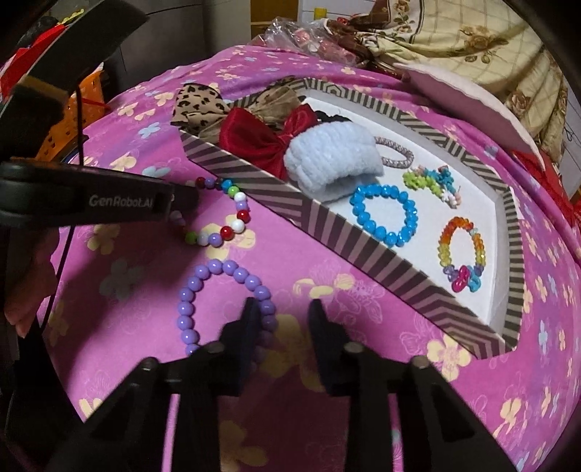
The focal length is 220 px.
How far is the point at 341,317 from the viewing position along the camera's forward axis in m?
0.127

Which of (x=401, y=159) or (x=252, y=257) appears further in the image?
(x=401, y=159)

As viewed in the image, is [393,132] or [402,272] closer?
[402,272]

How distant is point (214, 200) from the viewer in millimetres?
174

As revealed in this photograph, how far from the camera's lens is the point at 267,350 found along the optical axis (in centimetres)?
11.6

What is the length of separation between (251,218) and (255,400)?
0.408 feet

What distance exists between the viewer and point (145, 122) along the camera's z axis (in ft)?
0.855

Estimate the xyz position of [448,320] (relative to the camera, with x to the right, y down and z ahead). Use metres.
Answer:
(0.107, 0.046, 0.106)

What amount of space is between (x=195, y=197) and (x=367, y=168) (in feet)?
0.450

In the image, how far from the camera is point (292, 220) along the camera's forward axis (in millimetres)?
157

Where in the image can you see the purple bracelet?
[203, 276]

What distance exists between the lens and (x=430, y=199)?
0.182 m

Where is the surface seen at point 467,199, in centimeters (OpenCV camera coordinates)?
(21.9, -5.7, 18.7)

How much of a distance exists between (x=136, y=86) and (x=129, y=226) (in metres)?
0.620

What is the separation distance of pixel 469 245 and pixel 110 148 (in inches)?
18.24

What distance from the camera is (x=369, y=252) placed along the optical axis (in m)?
0.121

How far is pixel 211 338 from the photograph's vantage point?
0.390ft
